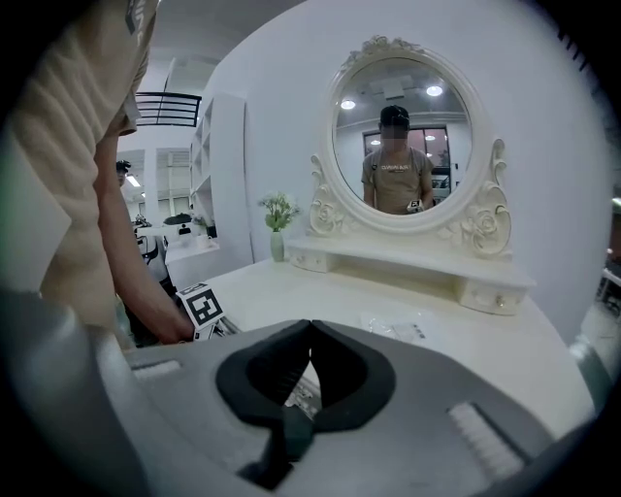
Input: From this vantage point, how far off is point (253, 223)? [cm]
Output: 104.7 cm
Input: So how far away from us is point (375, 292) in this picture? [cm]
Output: 35.8 cm
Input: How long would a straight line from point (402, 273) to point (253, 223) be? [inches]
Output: 38.9 in
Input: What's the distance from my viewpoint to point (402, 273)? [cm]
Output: 40.3 cm
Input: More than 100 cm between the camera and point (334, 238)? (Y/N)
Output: N
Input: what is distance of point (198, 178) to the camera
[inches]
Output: 48.1 in
